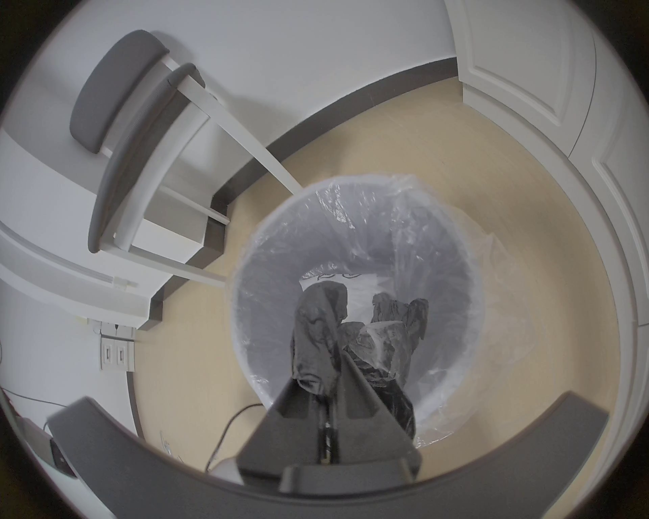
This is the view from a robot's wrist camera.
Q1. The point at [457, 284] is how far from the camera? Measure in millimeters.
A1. 109 mm, roughly.

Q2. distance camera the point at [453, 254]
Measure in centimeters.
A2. 10.8 cm, roughly.

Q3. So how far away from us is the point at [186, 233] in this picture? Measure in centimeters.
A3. The camera is 53.9 cm from the point at [186, 233].

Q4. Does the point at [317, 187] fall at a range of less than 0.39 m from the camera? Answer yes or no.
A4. Yes

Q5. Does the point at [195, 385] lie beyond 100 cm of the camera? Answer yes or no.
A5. No

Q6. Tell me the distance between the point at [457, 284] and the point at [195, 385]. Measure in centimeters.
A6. ~92.1 cm

